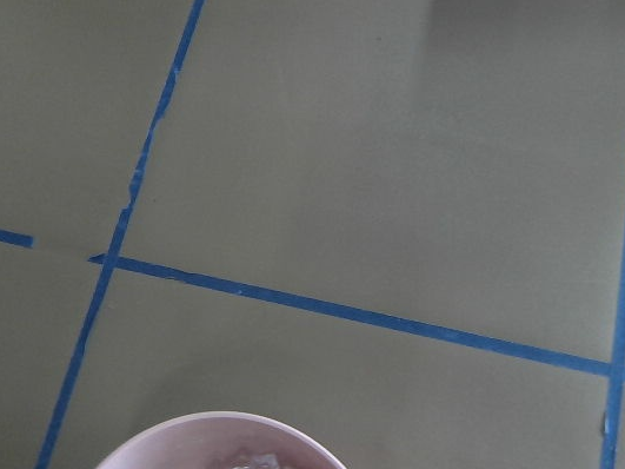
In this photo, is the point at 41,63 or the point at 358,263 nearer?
the point at 358,263

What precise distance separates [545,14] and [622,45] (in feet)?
0.225

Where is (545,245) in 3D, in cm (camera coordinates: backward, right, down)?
(-41.5, 18.1, 0.9)

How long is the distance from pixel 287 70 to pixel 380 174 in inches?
5.05

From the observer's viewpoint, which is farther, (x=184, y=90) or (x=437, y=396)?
(x=184, y=90)

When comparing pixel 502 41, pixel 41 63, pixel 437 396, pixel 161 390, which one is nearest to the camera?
pixel 437 396

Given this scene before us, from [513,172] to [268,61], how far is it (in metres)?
0.232

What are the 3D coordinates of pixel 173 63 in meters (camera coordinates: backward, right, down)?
(-0.498, -0.125, -0.154)

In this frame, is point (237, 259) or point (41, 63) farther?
point (41, 63)

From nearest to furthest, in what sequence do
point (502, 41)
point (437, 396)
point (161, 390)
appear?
point (437, 396) < point (161, 390) < point (502, 41)

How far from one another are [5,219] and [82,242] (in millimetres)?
75

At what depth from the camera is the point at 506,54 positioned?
0.460m

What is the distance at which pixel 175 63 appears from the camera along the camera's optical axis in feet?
1.633

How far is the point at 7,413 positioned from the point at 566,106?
0.511m

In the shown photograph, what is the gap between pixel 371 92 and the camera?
0.467 meters

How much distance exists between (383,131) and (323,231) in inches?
3.92

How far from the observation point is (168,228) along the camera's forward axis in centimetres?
45.7

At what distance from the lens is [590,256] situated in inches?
16.10

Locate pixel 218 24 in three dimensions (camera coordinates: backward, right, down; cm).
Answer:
(-50.3, -8.6, -19.2)

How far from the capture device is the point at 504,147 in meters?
0.440

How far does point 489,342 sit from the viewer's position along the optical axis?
1.320 feet

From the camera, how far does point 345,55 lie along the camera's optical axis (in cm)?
47.9

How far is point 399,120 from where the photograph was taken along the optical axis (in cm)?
45.7
